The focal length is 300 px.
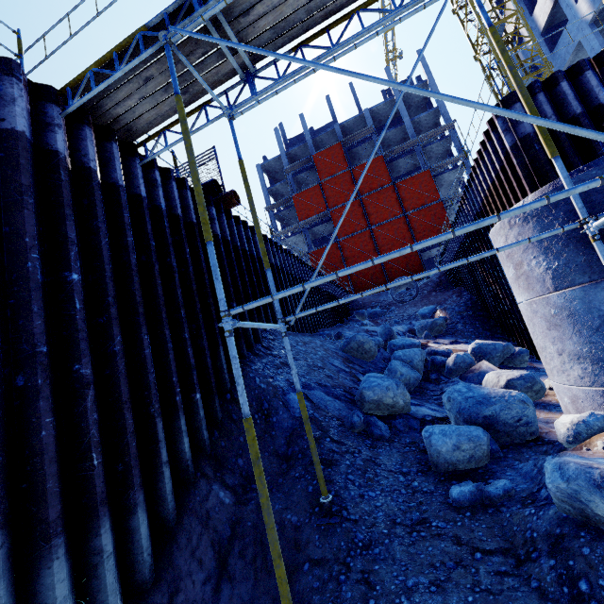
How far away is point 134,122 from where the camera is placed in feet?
18.9

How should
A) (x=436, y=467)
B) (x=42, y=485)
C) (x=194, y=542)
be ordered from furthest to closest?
(x=436, y=467)
(x=194, y=542)
(x=42, y=485)

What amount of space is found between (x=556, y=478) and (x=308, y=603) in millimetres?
2845

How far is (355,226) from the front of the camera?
3541cm

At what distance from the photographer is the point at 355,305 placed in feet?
81.9

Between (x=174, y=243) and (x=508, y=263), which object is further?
(x=174, y=243)

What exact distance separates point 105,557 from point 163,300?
364cm

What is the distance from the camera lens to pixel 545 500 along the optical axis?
336 cm

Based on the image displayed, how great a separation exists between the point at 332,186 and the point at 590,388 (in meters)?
35.8

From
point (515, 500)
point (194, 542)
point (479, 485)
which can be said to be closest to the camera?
point (515, 500)

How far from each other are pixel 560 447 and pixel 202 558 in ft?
17.1

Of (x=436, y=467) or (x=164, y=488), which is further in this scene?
(x=436, y=467)

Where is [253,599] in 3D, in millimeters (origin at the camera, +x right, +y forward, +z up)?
(-587, 3648, -3597)

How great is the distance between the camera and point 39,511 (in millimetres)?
3090

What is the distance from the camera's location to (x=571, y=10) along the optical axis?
70.3 ft

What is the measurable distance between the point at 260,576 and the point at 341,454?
2050 mm

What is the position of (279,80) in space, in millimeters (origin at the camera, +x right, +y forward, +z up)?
(-379, 5156, 3779)

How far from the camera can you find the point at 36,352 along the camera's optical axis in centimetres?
346

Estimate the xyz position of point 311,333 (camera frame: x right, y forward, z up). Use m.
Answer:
(0.44, 13.30, -1.39)

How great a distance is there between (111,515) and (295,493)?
247cm

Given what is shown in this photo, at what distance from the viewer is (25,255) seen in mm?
3686

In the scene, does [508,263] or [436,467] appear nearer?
[436,467]

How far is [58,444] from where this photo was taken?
11.4 feet
